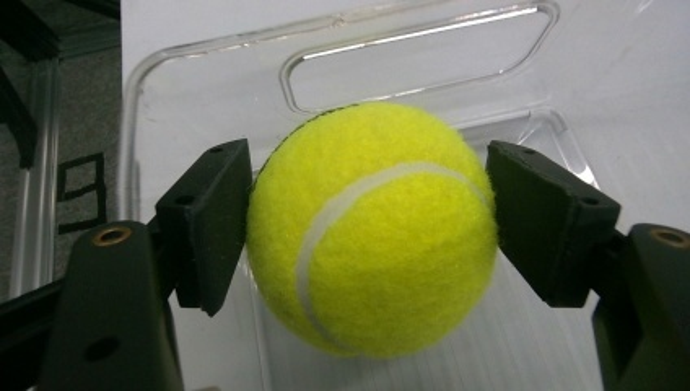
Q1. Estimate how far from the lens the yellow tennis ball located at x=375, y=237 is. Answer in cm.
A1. 7.6 cm

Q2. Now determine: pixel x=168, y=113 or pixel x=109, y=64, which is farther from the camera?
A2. pixel x=109, y=64

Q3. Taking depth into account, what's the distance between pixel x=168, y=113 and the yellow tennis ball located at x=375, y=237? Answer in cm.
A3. 14.3 cm

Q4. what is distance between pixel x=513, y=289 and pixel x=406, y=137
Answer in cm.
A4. 8.8 cm

